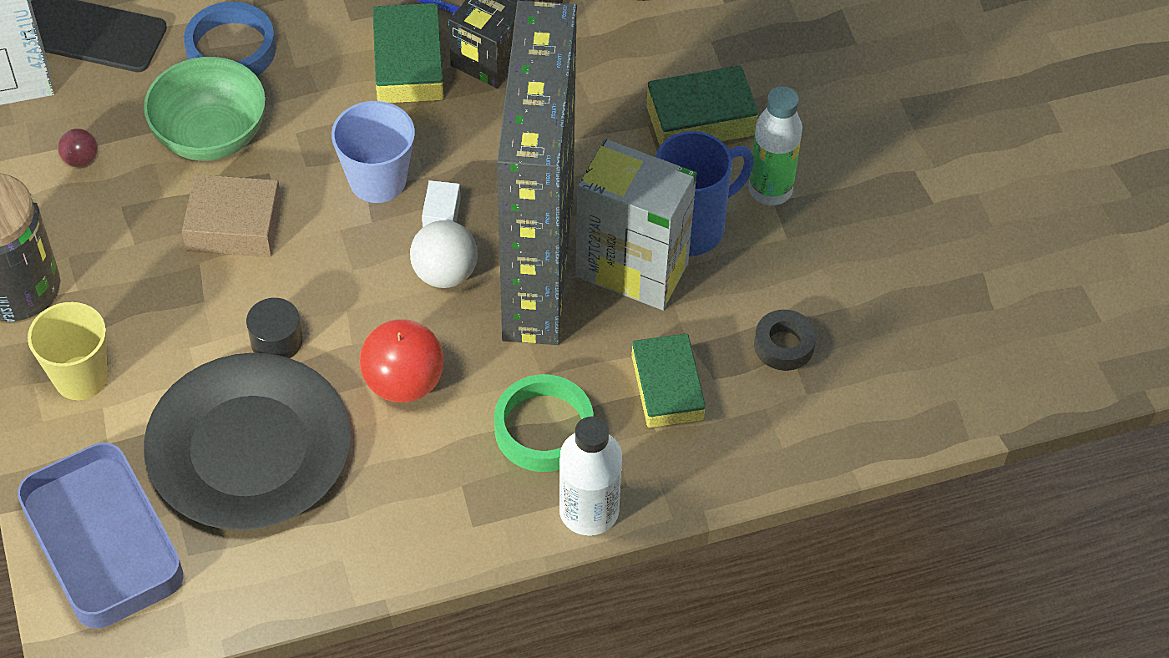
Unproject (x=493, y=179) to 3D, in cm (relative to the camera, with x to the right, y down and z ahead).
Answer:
(-9.4, -15.4, 228.4)

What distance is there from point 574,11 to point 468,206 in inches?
12.01

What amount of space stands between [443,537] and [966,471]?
50.4 centimetres

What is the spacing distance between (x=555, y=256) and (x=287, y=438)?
1.025ft

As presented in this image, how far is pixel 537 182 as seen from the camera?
1.955 meters

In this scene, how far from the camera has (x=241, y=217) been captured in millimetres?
2208

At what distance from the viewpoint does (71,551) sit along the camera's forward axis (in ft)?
6.676

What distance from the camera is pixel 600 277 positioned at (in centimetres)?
219.8

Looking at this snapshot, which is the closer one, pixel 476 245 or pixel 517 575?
pixel 517 575

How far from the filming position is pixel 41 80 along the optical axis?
91.04 inches

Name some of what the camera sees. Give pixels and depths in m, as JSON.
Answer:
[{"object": "box", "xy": [634, 223], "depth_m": 2.099}, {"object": "cylinder", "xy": [275, 327], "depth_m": 2.133}]

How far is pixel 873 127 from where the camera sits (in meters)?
2.329

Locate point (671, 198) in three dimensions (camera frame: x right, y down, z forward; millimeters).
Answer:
(82, -123, 2084)

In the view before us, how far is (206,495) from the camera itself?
206.3cm

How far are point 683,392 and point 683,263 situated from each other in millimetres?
156

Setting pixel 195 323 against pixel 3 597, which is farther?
pixel 3 597

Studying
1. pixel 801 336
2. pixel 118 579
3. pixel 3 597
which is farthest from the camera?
pixel 3 597

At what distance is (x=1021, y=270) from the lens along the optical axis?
7.316 feet
